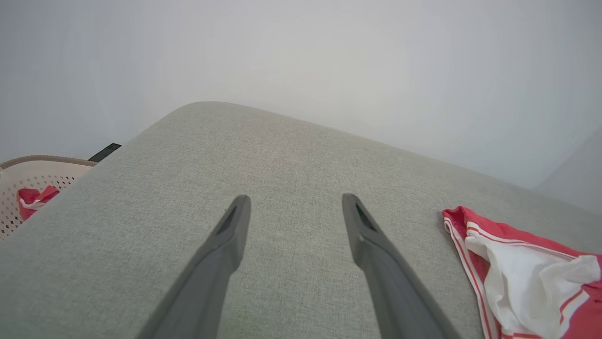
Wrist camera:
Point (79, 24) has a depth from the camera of 56.3 cm.
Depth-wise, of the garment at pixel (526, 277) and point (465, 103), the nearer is the garment at pixel (526, 277).
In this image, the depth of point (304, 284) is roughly 20.1 cm.
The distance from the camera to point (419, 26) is 46.9 cm.
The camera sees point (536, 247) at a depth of 25.3 cm.
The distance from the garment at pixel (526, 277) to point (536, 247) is 5.4 cm.
